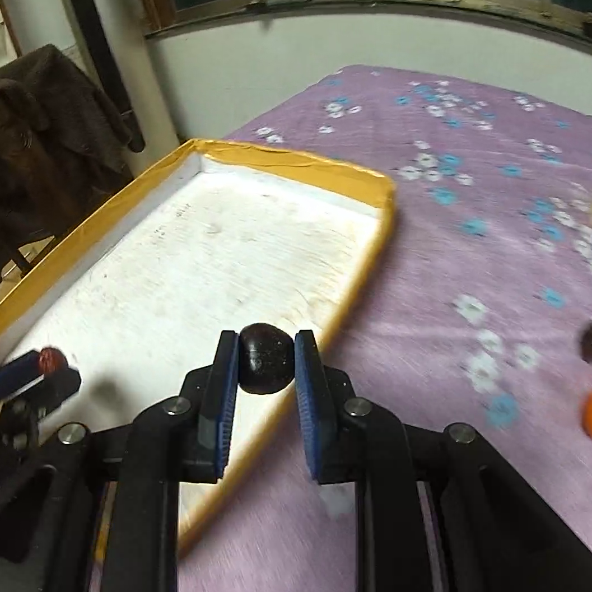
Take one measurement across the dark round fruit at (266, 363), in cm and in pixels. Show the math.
True span ~ 2.4 cm
Edges: (266, 324), (266, 394)
Span in the image = 394 - 324 = 70 px
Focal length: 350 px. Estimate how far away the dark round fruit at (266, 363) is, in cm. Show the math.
Distance = focal length * true span / span in the image = 350 * 2.4 / 70 = 12.0 cm
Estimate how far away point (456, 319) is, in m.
0.198
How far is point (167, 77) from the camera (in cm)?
178.4
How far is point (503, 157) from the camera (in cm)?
31.4
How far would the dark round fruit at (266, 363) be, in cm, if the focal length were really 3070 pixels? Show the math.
Distance = focal length * true span / span in the image = 3070 * 2.4 / 70 = 105.3 cm
